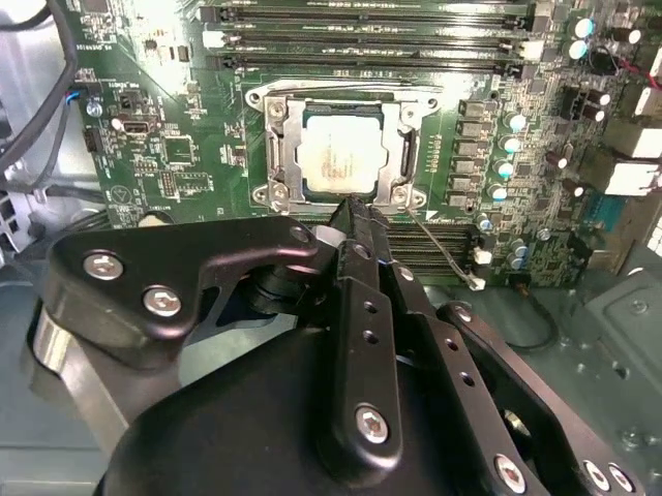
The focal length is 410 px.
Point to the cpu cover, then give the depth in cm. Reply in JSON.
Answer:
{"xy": [277, 145], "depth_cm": 22.3}

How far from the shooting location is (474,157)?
230 mm

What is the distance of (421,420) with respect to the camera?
0.077 metres

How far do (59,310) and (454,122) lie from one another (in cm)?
20.6

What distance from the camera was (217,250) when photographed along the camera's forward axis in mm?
88

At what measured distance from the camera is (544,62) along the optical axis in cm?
20.5

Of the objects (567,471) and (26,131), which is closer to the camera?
(567,471)

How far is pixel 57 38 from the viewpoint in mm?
215

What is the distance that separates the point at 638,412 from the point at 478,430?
0.544ft

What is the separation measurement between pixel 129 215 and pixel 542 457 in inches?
9.67

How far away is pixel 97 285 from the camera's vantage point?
0.065 meters

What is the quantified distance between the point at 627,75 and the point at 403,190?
0.413 ft

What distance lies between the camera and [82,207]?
0.268m

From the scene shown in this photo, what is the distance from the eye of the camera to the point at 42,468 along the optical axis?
0.161 meters

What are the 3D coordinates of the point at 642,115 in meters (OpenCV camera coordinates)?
(0.157, -0.066, 0.203)

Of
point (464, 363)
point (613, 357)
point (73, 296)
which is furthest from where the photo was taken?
point (613, 357)

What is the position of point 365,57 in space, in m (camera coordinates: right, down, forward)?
(0.018, -0.094, 0.204)

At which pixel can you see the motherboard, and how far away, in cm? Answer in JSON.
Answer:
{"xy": [167, 155], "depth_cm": 23.3}

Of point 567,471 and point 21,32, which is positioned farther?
point 21,32
